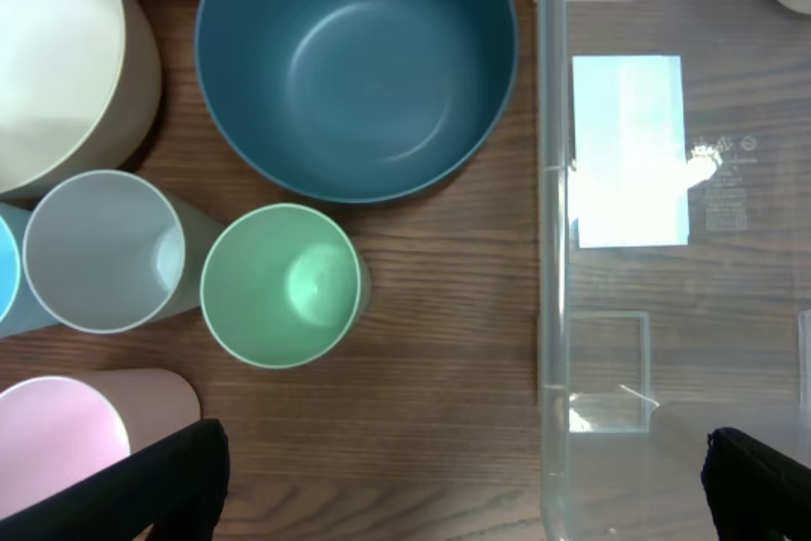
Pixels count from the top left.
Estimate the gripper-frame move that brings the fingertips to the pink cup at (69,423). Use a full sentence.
The TCP reaches the pink cup at (69,423) after a tool-frame translation of 225 mm to the left, 123 mm down and 134 mm forward.
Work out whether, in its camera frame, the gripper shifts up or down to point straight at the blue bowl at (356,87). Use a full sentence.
From the wrist cam's viewpoint, getting the tool on the blue bowl means going up.
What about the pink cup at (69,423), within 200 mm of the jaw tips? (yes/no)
no
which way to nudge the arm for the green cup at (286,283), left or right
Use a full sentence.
Relative to my fingers, the green cup at (286,283) is on my left.
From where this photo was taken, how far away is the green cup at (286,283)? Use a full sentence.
The distance between the camera and the green cup at (286,283) comes out to 305 mm.
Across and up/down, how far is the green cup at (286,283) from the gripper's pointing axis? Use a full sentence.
Aligning the claw with the green cup at (286,283) in the tool frame takes 116 mm to the left and 68 mm down.
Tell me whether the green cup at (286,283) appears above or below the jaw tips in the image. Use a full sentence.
The green cup at (286,283) appears above the jaw tips in the image.
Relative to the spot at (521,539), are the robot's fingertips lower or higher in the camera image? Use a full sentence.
The robot's fingertips are higher in the camera image.
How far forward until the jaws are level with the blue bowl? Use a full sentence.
To be level with the blue bowl, the gripper must still advance 264 mm.
